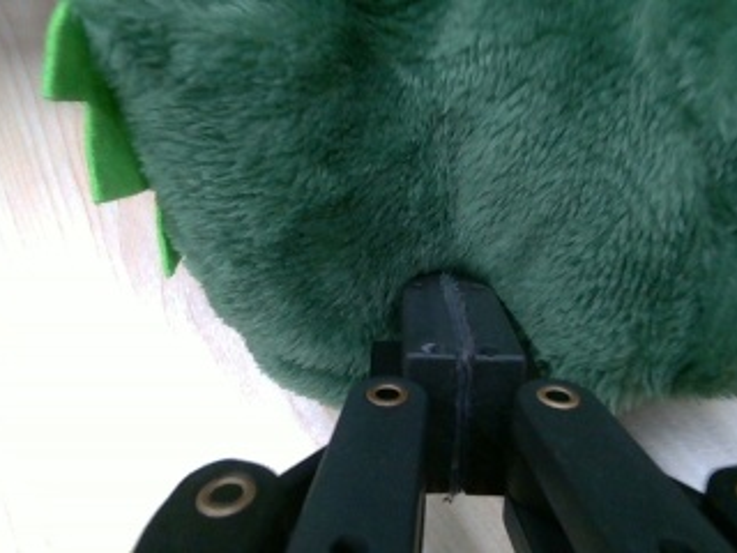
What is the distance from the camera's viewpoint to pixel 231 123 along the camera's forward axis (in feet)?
0.287

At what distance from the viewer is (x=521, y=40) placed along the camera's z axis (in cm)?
8.9

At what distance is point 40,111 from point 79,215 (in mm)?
56

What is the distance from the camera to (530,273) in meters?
0.083

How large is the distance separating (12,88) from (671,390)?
23.3cm

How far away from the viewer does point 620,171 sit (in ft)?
0.240

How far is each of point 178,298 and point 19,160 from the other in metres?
0.089

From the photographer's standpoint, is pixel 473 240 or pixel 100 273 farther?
pixel 100 273

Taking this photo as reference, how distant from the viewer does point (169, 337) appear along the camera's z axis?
0.436 ft

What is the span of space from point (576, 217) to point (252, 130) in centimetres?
5.7

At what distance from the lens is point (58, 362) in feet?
0.447

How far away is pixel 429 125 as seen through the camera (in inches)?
3.78

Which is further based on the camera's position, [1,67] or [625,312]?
[1,67]

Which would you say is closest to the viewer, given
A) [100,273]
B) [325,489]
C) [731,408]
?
[325,489]

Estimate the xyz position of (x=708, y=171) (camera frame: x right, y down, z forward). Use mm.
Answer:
(57, -18, 81)

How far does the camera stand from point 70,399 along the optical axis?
13.1cm

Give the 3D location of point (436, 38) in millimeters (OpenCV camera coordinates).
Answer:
(13, -44, 92)

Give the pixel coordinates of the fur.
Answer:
(505,148)
